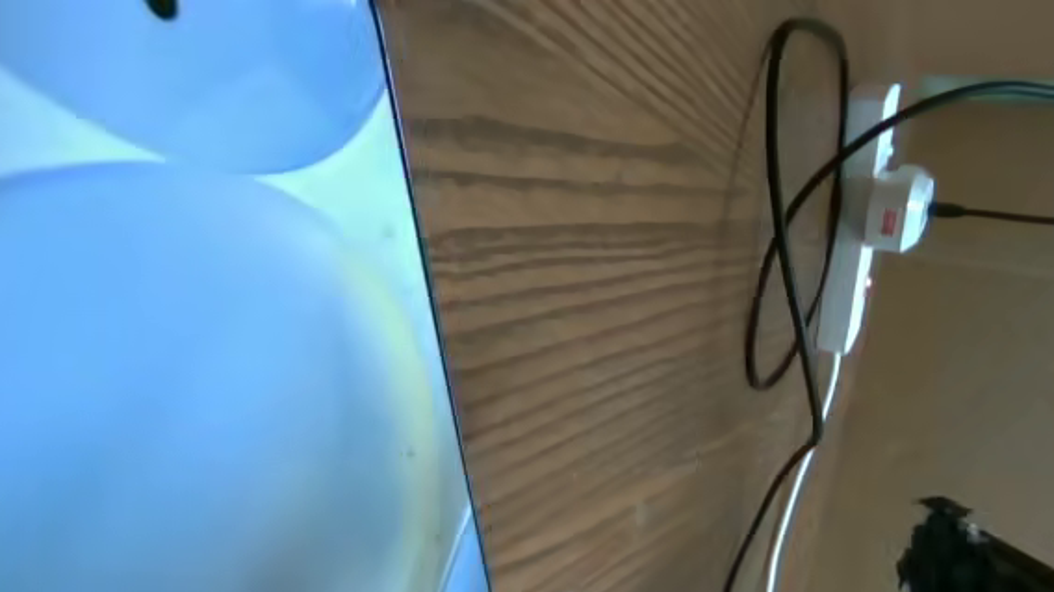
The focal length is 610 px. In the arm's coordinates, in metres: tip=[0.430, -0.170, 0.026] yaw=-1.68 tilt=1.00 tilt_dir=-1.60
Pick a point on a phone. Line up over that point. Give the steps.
Phone: pixel (193, 373)
Going straight down, the gripper lands at: (396, 464)
Error right in the image ≈ -0.031 m
Error up in the image ≈ 0.032 m
Image right, in the arm's axes = (cos(yaw), sin(yaw)) = (cos(-1.68), sin(-1.68)) = (-0.109, -0.994)
Image up, in the arm's axes = (-sin(yaw), cos(yaw)) = (0.994, -0.109)
Move = error right * image right + error up * image up = -0.031 * (-0.109, -0.994) + 0.032 * (0.994, -0.109) = (0.035, 0.027) m
Target = tip + move = (0.430, -0.170) + (0.035, 0.027) = (0.465, -0.143) m
Distance to move = sqrt(0.035^2 + 0.027^2) = 0.044 m
Lined up already (within 0.02 m)? 0.044 >= 0.02, so no
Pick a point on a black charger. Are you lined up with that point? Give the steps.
Black charger: pixel (761, 279)
Going straight down, the gripper lands at: (396, 464)
Error right in the image ≈ 0.236 m
Error up in the image ≈ -0.021 m (measured in the arm's xy plane; from this camera angle, the point appears above the landing spot)
Image right, in the arm's axes = (cos(yaw), sin(yaw)) = (cos(-1.68), sin(-1.68)) = (-0.109, -0.994)
Image up, in the arm's axes = (-sin(yaw), cos(yaw)) = (0.994, -0.109)
Move = error right * image right + error up * image up = 0.236 * (-0.109, -0.994) + (-0.021) * (0.994, -0.109) = (-0.047, -0.232) m
Target = tip + move = (0.430, -0.170) + (-0.047, -0.232) = (0.383, -0.402) m
Distance to move = sqrt((-0.047)^2 + (-0.232)^2) = 0.237 m
Lined up (within 0.02 m)? 0.237 >= 0.02, so no
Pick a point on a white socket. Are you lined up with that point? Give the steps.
White socket: pixel (876, 206)
Going straight down, the gripper lands at: (396, 464)
Error right in the image ≈ 0.393 m
Error up in the image ≈ -0.004 m
Image right, in the arm's axes = (cos(yaw), sin(yaw)) = (cos(-1.68), sin(-1.68)) = (-0.109, -0.994)
Image up, in the arm's axes = (-sin(yaw), cos(yaw)) = (0.994, -0.109)
Move = error right * image right + error up * image up = 0.393 * (-0.109, -0.994) + (-0.004) * (0.994, -0.109) = (-0.047, -0.390) m
Target = tip + move = (0.430, -0.170) + (-0.047, -0.390) = (0.383, -0.560) m
Distance to move = sqrt((-0.047)^2 + (-0.390)^2) = 0.393 m
Lined up (within 0.02 m)? 0.393 >= 0.02, so no
